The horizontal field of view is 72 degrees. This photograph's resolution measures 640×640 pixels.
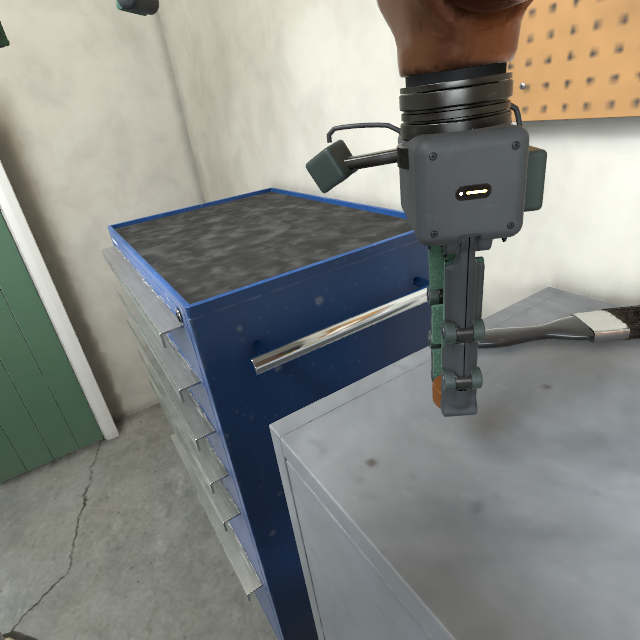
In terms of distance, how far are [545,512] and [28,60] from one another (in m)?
1.870

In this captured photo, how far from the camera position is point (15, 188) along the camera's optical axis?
5.000 feet

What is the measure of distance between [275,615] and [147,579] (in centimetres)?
62.3

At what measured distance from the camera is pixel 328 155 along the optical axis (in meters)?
0.282

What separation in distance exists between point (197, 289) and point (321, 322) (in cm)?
18.7

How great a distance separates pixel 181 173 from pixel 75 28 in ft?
1.841

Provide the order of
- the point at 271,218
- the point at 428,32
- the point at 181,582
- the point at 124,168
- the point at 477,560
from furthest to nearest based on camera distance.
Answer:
the point at 124,168 > the point at 181,582 > the point at 271,218 > the point at 477,560 > the point at 428,32

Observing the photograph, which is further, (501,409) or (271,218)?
(271,218)

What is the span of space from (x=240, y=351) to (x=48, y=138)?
142.4 centimetres

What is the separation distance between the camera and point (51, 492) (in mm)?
1639

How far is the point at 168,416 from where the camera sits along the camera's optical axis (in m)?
1.042

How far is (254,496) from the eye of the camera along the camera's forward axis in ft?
2.308

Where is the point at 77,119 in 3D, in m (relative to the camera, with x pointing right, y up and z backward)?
(-0.864, 0.715, -1.554)

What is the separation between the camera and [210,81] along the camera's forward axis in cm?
139.8

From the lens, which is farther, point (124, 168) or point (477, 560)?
point (124, 168)

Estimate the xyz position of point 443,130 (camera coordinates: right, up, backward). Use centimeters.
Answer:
(6.8, 10.4, -23.9)

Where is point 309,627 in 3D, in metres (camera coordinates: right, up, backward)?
(-0.022, -0.637, -0.903)

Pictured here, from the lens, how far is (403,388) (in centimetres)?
45.4

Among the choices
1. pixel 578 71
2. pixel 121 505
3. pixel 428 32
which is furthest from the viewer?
pixel 121 505

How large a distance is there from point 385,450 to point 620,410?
0.211 m

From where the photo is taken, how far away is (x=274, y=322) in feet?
2.023

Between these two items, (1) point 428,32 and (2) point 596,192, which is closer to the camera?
(1) point 428,32

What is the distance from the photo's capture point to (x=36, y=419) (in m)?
1.705
